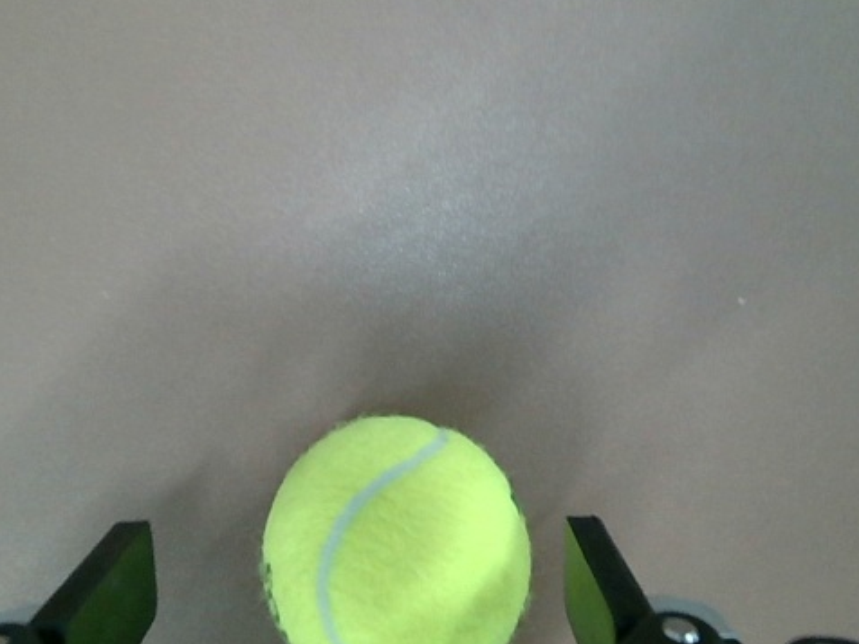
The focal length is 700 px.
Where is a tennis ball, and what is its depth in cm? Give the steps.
Location: (394, 552)
Opposite edges: (262, 560), (531, 560)
Span in the image = 531 - 262 = 269 px
Actual span ~ 6.7 cm
Depth = focal length * actual span / span in the image = 700 * 6.7 / 269 = 17.4 cm
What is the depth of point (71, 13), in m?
0.216
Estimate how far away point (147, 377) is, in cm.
21.3
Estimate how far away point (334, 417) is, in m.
0.214
